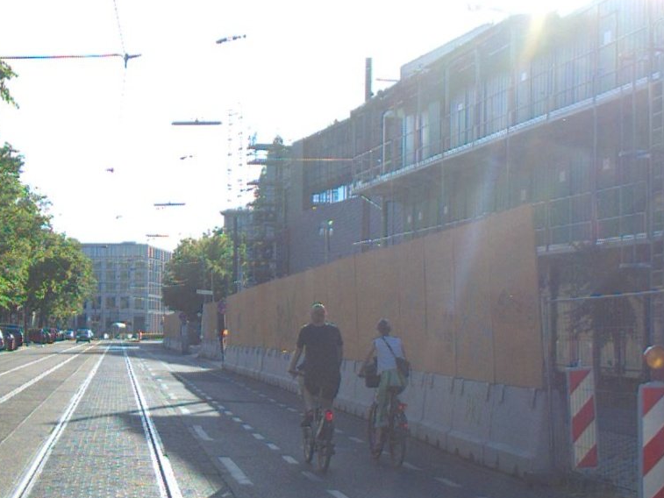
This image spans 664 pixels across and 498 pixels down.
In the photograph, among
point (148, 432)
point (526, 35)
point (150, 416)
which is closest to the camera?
point (148, 432)

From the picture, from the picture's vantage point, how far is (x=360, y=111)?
49.0 metres

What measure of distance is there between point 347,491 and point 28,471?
3.47 meters

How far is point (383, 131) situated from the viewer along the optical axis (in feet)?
164

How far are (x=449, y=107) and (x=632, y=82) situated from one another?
8966 millimetres

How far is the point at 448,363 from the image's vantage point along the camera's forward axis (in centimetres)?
2101

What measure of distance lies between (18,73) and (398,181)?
2212cm

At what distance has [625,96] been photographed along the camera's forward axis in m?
29.4

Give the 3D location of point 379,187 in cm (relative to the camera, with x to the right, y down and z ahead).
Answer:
(153, -194, 4732)

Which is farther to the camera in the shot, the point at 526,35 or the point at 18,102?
the point at 526,35

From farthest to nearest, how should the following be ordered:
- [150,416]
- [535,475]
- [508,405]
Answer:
[150,416]
[508,405]
[535,475]

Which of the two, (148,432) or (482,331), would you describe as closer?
(482,331)

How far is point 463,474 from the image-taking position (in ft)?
54.7

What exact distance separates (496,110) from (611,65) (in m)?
7.10

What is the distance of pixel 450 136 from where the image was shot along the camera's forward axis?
132 feet

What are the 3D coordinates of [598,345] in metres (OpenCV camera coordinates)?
(6.01, 2.12, 33.18)

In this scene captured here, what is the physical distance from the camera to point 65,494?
41.7 ft

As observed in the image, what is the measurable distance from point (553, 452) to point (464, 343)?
410cm

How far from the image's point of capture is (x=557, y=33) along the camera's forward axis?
35729mm

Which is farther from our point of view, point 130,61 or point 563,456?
point 130,61

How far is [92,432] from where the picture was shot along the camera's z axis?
20.1 meters

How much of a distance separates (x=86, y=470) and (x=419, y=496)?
3.60m

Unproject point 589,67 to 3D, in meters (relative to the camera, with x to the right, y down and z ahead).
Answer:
(5.89, -3.98, 33.98)
